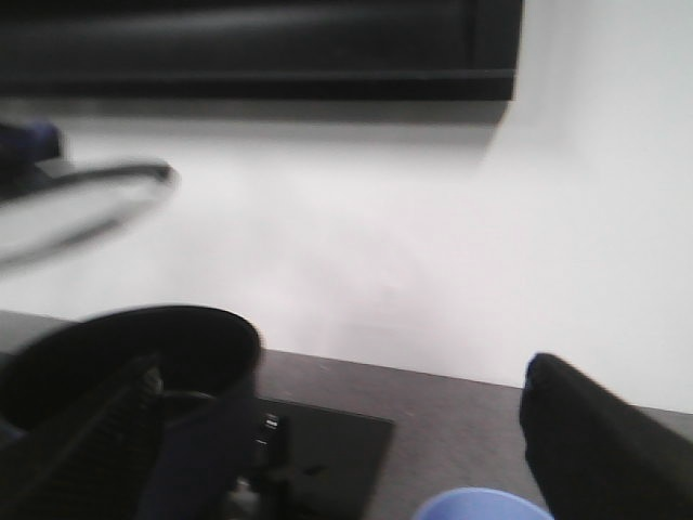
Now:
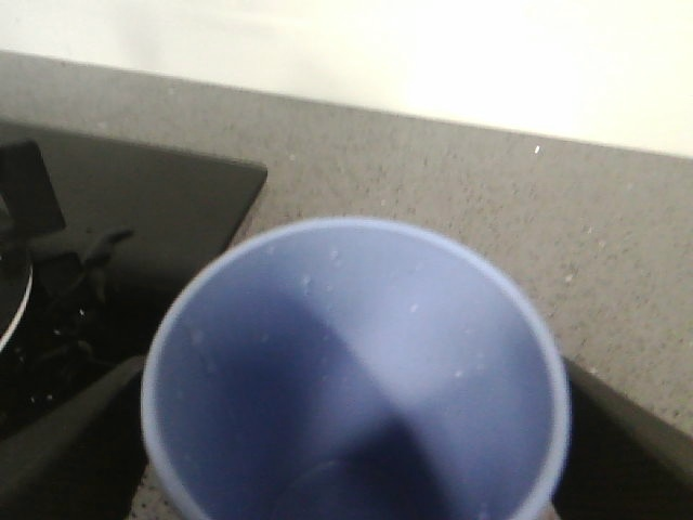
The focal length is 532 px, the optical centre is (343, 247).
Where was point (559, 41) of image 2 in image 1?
[579, 337]
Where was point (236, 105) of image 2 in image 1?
[368, 376]
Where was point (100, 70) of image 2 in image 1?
[278, 354]
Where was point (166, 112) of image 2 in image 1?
[324, 382]
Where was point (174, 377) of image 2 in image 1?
out of view
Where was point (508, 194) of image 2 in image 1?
hidden
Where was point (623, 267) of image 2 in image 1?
hidden
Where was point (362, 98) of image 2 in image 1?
[451, 370]
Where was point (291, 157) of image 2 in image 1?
[409, 414]
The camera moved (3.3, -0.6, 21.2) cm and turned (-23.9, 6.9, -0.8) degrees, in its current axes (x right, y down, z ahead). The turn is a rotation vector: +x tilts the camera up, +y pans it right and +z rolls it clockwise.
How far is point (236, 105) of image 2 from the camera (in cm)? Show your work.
Same point in image 1: (368, 376)
Lens distortion: small
Corrected for the turn = (368, 376) rotated by (23.9, -6.9, 0.8) degrees = (303, 150)
Disparity in x = 303 - 236 = 67 px
Pixels from centre = 303 - 343 = -40 px
Depth = (focal length * move right - pixels from centre * move ahead) / disparity = (532 * 3.3 - (-40) * 21.2) / 67 = (1755.6 - (-848)) / 67 = 2603.6 / 67 = 38.9 cm
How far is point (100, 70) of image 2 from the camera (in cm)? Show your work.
Same point in image 1: (278, 354)
Lens distortion: small
Corrected for the turn = (278, 354) rotated by (23.9, -6.9, 0.8) degrees = (210, 127)
Disparity in x = 210 - 100 = 110 px
Pixels from centre = 210 - 343 = -133 px
Depth = (focal length * move right - pixels from centre * move ahead) / disparity = (532 * 3.3 - (-133) * 21.2) / 110 = (1755.6 - (-2819.6)) / 110 = 4575.2 / 110 = 41.6 cm
